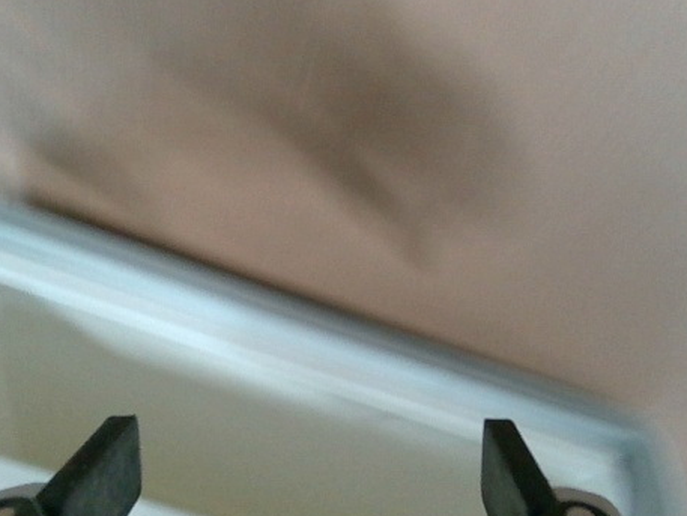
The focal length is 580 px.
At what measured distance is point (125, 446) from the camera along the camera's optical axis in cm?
14.4

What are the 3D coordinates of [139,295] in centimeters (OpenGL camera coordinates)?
(-7.4, -1.3, -21.1)

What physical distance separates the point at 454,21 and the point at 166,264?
0.449 ft

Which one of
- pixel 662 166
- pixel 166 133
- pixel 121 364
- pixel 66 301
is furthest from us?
pixel 121 364

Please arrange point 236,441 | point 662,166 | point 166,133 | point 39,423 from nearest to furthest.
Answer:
1. point 662,166
2. point 166,133
3. point 236,441
4. point 39,423

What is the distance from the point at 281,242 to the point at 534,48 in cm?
10.6

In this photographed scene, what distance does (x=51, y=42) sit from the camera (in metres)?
0.17

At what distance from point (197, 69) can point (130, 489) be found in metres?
0.11

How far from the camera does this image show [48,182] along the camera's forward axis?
0.687 ft

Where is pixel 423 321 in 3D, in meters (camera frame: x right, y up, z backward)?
(0.030, -0.024, -0.221)

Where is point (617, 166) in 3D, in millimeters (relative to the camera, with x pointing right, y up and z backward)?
(76, 25, -159)

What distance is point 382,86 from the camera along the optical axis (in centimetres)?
15.6

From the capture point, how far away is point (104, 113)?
182 mm

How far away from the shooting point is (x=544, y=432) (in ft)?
0.72

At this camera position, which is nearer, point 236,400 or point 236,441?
point 236,400

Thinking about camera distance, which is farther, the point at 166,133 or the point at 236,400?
the point at 236,400

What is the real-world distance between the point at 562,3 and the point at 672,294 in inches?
4.14

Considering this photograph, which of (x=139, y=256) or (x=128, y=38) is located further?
(x=139, y=256)

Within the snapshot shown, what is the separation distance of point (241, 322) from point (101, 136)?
0.262ft

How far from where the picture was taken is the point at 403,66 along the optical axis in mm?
151

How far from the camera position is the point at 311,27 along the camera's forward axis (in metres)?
0.15

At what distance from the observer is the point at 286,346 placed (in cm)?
21.5

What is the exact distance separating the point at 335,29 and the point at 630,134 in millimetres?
82
